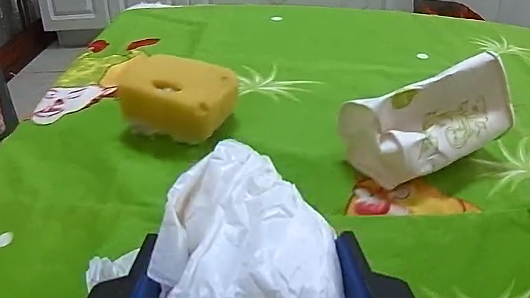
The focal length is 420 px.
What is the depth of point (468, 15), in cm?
142.3
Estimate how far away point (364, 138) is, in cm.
20.9
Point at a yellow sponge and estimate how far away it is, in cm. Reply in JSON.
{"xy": [182, 99], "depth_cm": 23.1}
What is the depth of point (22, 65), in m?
1.801
